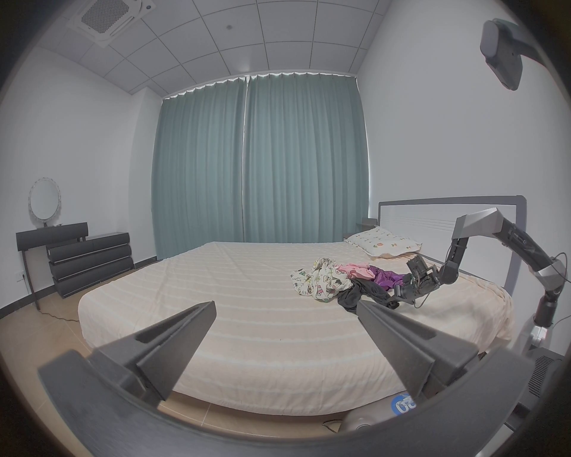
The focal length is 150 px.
**What's the straight distance from the surface at (383, 225) over to the surface at (300, 278)?**
4.3 ft

**the depth at the surface at (196, 214)?**
6.8 ft

**What's the z-distance of the surface at (403, 187) from the camera?**
3.9 ft

